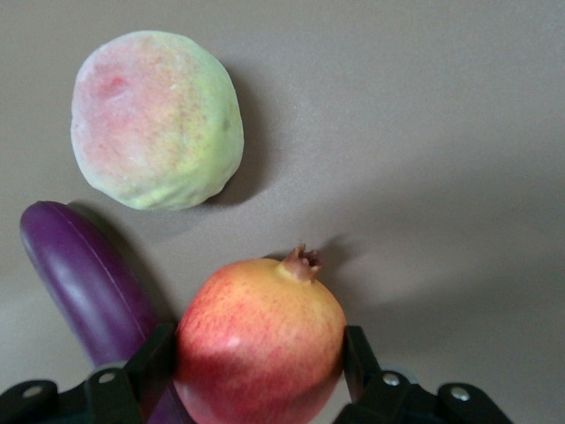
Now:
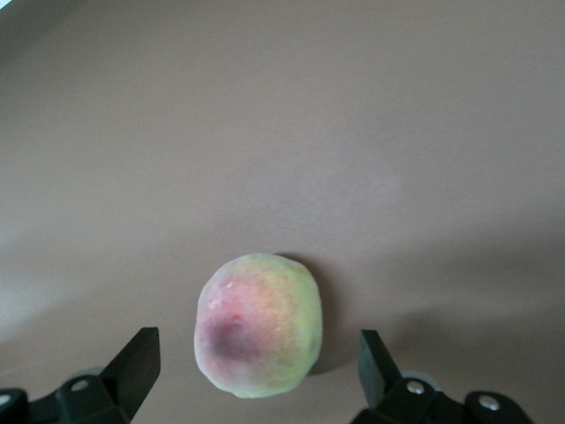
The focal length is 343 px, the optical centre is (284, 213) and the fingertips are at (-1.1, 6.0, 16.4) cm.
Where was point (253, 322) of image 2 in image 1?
[139, 82]
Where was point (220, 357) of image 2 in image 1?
[101, 136]
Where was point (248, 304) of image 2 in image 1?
[130, 62]
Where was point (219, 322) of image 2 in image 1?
[94, 93]
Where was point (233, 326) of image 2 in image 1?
[113, 92]
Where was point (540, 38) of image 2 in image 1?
out of view
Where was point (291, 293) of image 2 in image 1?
[189, 53]
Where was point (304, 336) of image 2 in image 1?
[211, 103]
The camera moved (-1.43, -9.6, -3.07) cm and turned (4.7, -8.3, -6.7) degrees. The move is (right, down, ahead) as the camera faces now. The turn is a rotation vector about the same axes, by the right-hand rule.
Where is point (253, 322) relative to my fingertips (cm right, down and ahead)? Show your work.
Same point in image 1: (139, 82)
Lens distortion: small
Corrected for the turn = (139, 82) rotated by (-4.7, 8.3, 6.7) degrees = (211, 106)
Parallax in y = 106 - 322 = -216 px
Pixels from centre = 106 - 213 = -107 px
Depth = (focal length * move down - pixels from centre * move ahead) / parallax = (343 * (-9.6) - (-107) * (-3.07)) / (-216) = (-3292.8 - 328.49) / (-216) = -3621.29 / (-216) = 16.8 cm
Right of the camera = (x - centre x) * depth / focal length = (253 - 284) * 16.8 / 343 = -1.5 cm
Down from the camera = (y - centre y) * depth / focal length = (322 - 213) * 16.8 / 343 = 5.3 cm
Offset = (right, down, depth) - fingertips = (-1.5, 5.3, 16.8) - (-1.1, 6.0, 16.4) = (-0.4, -0.7, 0.4) cm
Between the fingers? yes
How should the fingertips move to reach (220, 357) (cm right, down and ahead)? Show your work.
Same point in image 1: (101, 136)
Lens distortion: small
Corrected for the turn = (101, 136) rotated by (-4.7, 8.3, 6.7) degrees = (171, 152)
Parallax in y = 152 - 357 = -205 px
Pixels from centre = 152 - 213 = -61 px
Depth = (focal length * move down - pixels from centre * move ahead) / parallax = (343 * (-9.6) - (-61) * (-3.07)) / (-205) = (-3292.8 - 187.27) / (-205) = -3480.07 / (-205) = 17.0 cm
Right of the camera = (x - centre x) * depth / focal length = (220 - 284) * 17.0 / 343 = -3.2 cm
Down from the camera = (y - centre y) * depth / focal length = (357 - 213) * 17.0 / 343 = 7.1 cm
Offset = (right, down, depth) - fingertips = (-3.2, 7.1, 17.0) - (-1.1, 6.0, 16.4) = (-2.1, 1.1, 0.6) cm
Between the fingers? maybe
